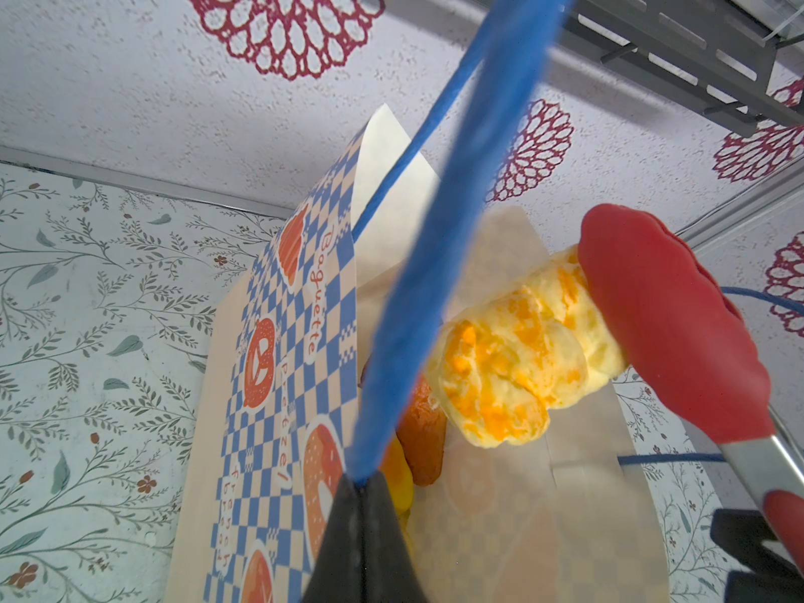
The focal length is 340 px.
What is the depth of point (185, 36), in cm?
35.4
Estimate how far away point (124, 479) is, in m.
0.308
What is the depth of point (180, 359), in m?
0.372
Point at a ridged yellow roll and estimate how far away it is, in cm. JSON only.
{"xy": [525, 353], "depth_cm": 18.1}
